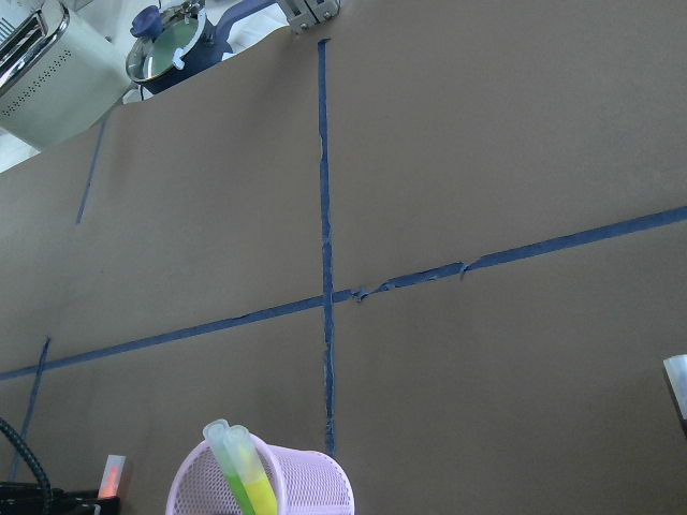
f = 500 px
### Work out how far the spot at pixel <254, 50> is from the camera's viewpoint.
Roughly 66.9 cm.

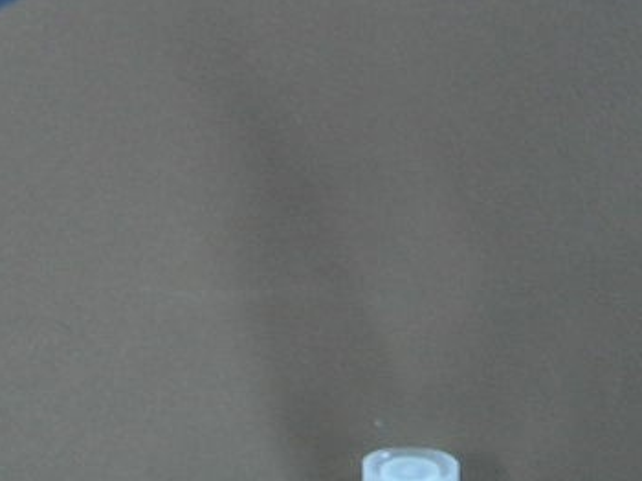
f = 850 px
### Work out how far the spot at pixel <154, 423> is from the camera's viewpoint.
Roughly 15.1 cm.

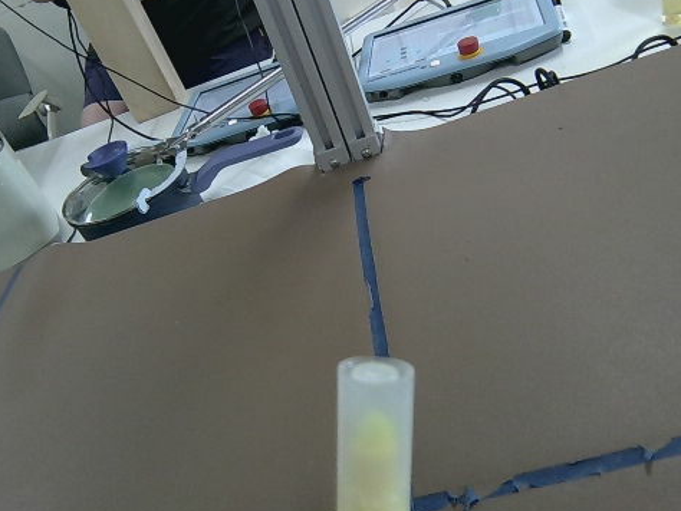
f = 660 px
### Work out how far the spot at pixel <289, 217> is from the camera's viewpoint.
Roughly 62.4 cm.

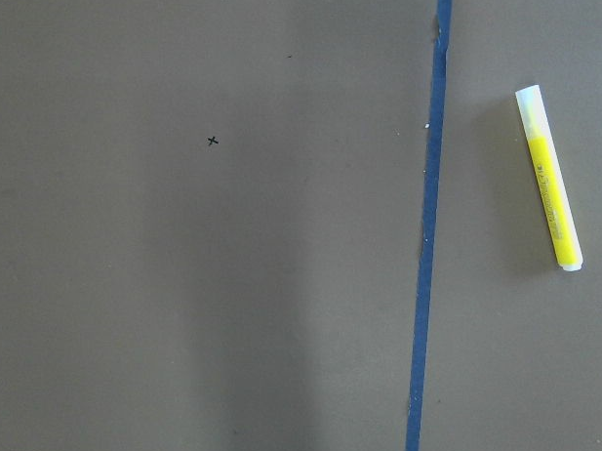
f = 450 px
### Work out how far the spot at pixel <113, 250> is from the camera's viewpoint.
Roughly 35.5 cm.

